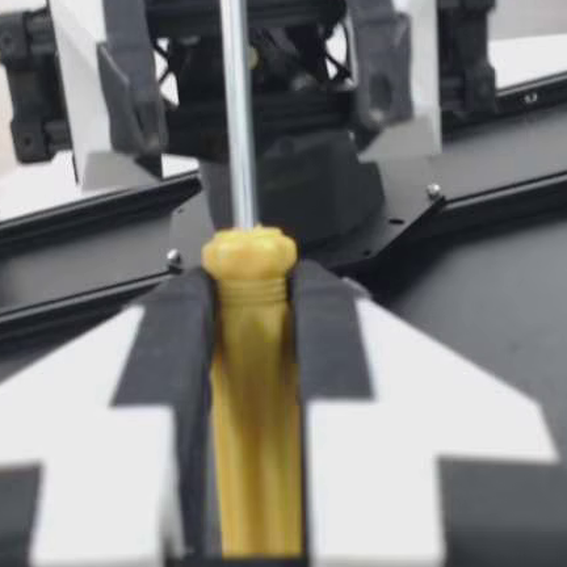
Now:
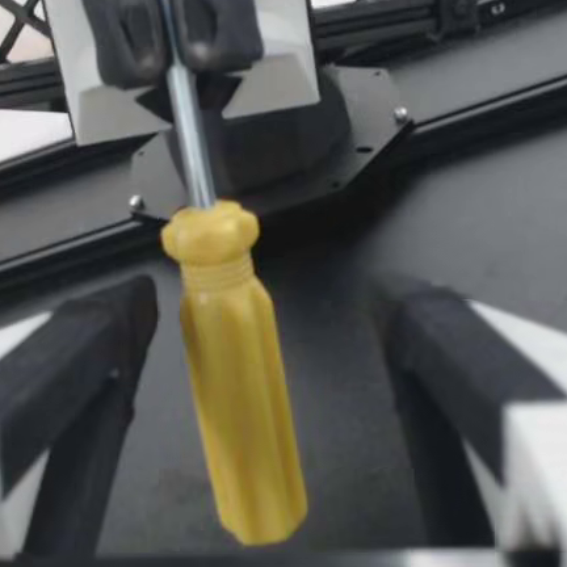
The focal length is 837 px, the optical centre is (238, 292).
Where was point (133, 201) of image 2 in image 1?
[170, 255]
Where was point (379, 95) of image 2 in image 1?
[414, 171]
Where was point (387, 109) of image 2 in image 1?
[421, 185]
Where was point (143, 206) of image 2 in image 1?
[180, 260]
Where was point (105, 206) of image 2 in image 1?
[142, 259]
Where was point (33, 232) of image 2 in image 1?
[71, 279]
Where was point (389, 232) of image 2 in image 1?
[416, 302]
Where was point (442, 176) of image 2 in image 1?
[471, 252]
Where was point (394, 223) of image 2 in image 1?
[421, 293]
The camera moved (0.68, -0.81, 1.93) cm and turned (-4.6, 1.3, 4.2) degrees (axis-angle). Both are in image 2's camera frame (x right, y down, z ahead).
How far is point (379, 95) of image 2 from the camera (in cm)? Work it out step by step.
Same point in image 1: (414, 171)
Lens distortion: small
With the camera's turn undone = (414, 171) rotated by (4.6, -1.3, -4.2) degrees = (385, 90)
Shift in x = 385 − 379 = 6 px, too small to triangulate
Depth ≈ 60.2 cm
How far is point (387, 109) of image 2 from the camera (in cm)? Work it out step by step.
Same point in image 1: (421, 185)
Lens distortion: small
With the camera's turn undone = (421, 185) rotated by (4.6, -1.3, -4.2) degrees = (393, 104)
Shift in x = 393 − 387 = 6 px, too small to triangulate
Depth ≈ 58.1 cm
